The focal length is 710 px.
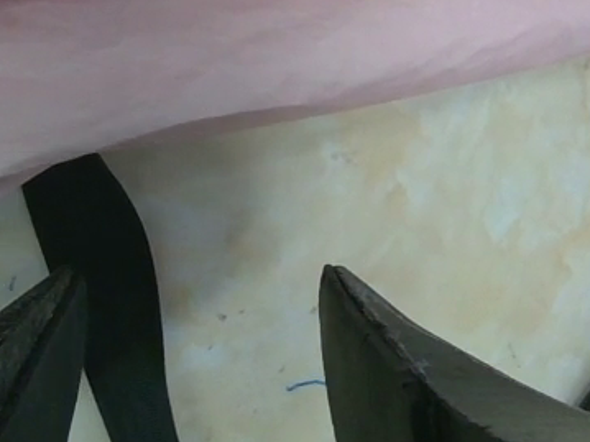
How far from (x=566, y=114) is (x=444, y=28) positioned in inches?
4.89

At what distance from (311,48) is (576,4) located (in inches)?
2.83

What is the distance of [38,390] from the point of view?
0.105 meters

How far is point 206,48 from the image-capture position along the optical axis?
0.106 metres

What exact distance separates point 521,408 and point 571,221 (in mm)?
187

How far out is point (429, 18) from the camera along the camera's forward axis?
12.9cm

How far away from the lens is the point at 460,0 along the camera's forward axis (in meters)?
0.134

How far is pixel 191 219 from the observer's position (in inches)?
6.56

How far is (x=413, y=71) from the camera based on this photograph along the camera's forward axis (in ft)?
0.425

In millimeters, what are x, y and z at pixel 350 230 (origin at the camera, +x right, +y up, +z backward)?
(15, -2, -197)

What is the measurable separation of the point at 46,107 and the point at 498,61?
9.2 centimetres

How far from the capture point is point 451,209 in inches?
8.61

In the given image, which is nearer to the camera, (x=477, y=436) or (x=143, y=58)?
(x=477, y=436)

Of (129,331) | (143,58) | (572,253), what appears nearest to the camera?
(143,58)

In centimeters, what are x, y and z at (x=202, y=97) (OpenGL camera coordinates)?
(-1.4, 1.8, -10.4)

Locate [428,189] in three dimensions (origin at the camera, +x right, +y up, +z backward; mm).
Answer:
(38, 9, -211)

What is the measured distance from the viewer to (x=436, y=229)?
21.7 cm

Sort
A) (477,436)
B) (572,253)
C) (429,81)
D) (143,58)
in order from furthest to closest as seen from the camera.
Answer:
(572,253), (429,81), (143,58), (477,436)

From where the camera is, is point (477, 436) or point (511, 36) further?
point (511, 36)

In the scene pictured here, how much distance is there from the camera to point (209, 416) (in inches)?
7.24

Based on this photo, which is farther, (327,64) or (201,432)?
(201,432)

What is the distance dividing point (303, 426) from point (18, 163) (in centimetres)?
13.7

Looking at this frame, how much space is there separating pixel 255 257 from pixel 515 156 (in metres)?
0.098
